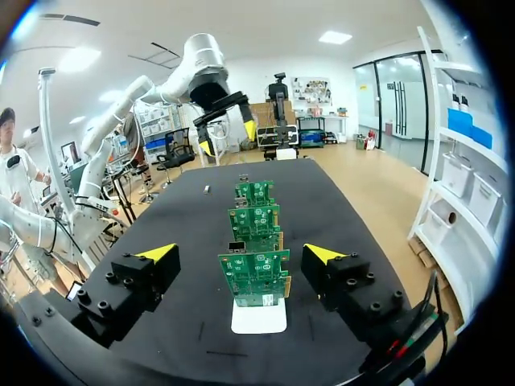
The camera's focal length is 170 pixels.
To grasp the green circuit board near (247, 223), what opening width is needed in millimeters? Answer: 61 millimeters
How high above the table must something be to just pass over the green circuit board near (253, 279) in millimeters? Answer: 142 millimeters
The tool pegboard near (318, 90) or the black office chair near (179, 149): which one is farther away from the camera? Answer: The tool pegboard
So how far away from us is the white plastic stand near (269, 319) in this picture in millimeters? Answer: 190 millimeters
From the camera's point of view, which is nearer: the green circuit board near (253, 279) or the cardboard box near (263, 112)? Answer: The green circuit board
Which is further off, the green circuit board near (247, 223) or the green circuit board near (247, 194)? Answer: The green circuit board near (247, 194)
